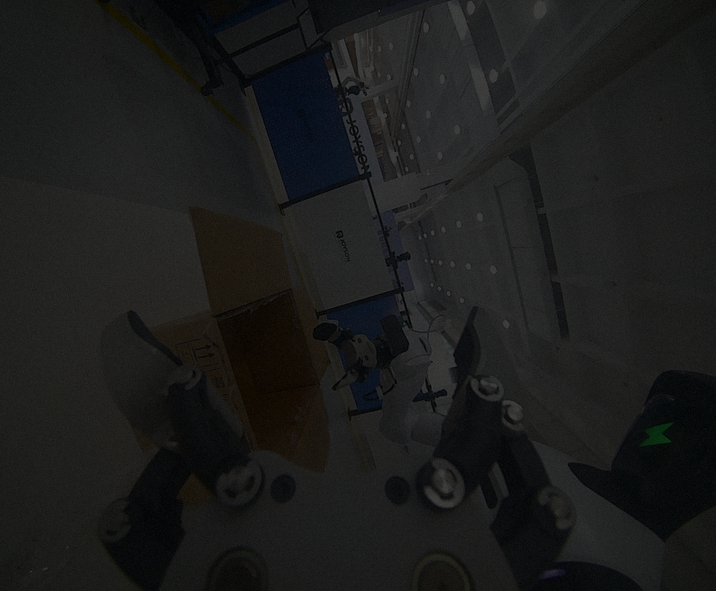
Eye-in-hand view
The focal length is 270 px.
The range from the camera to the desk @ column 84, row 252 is 0.32 m.
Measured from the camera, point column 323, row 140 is 3.04 m away.
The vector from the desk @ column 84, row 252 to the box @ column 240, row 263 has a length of 0.20 m.
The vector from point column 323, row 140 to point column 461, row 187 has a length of 4.22 m.
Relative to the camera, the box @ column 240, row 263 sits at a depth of 0.36 m.
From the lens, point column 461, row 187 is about 5.99 m away.
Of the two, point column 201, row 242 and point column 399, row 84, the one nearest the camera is point column 201, row 242.
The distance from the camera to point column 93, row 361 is 0.30 m.
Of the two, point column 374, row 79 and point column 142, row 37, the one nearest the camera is point column 142, row 37.
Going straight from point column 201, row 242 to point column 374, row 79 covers 7.81 m.
